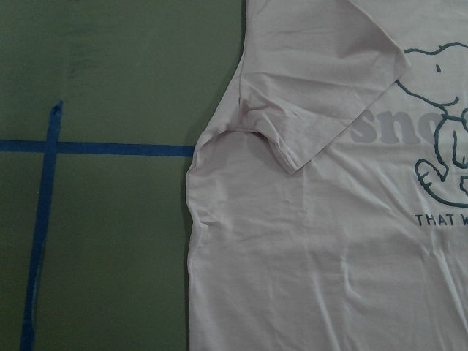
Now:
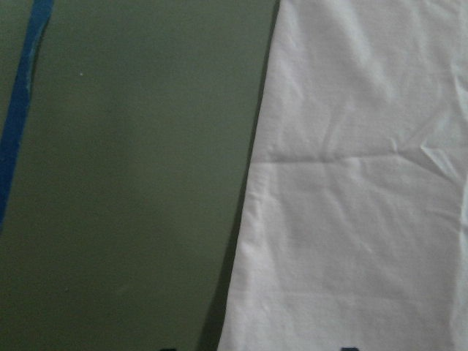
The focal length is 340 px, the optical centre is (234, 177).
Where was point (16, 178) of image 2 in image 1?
out of view
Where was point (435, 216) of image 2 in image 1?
out of view
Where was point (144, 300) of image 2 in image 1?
out of view
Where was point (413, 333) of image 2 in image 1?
out of view
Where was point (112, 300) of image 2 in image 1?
out of view
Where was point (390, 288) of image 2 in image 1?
out of view
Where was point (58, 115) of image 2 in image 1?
out of view
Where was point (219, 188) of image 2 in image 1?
out of view
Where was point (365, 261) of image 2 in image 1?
out of view
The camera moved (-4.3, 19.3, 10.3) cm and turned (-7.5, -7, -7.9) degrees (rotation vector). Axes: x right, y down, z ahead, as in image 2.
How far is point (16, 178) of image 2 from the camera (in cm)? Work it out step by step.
Match in image 1: out of view, so can't triangulate
Estimated depth ~ 16.6 cm
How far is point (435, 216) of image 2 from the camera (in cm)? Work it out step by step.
Match in image 1: out of view, so can't triangulate
Estimated depth ~ 16.5 cm
